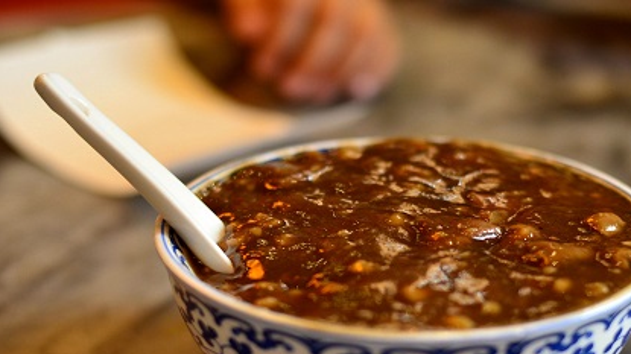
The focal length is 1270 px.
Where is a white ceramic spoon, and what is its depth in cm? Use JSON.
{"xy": [140, 170], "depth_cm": 34.3}
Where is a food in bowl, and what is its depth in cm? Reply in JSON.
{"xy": [426, 234], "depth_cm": 34.2}
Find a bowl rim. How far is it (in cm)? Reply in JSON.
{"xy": [420, 336], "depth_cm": 29.8}
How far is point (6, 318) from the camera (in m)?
0.424
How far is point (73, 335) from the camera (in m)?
0.416
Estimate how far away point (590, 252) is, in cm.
33.9
